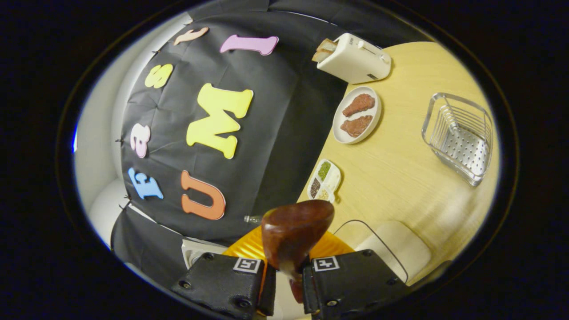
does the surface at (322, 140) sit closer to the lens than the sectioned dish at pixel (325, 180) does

no

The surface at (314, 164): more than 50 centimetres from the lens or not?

yes

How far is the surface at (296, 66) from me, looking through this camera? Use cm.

That's 51.9 centimetres.

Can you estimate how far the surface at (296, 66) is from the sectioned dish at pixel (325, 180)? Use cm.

Around 58.2 centimetres, point to point.

